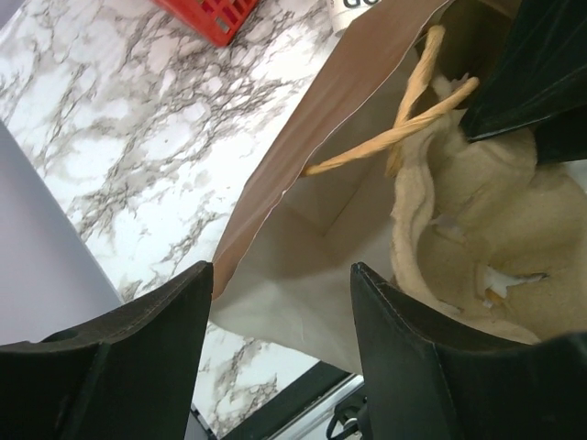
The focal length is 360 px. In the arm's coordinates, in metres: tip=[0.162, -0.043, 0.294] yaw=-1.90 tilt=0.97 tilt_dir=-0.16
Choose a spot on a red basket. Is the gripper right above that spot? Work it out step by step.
Red basket: pixel (216, 18)
Where the gripper would land: (350, 258)
Error right in the image ≈ -0.143 m
Error up in the image ≈ 0.280 m
Image right, in the arm's axes = (cos(yaw), sin(yaw)) = (cos(-1.90), sin(-1.90)) = (-0.323, -0.946)
Image up, in the arm's axes = (-sin(yaw), cos(yaw)) = (0.946, -0.323)
Move = error right × image right + error up × image up = -0.143 × (-0.323, -0.946) + 0.280 × (0.946, -0.323) = (0.311, 0.045) m
New position = tip + move = (0.162, -0.043) + (0.311, 0.045) = (0.473, 0.002) m
Distance to move = √(0.311² + 0.045²) = 0.314 m
Lined up (within 0.02 m)? 0.314 ≥ 0.02, so no
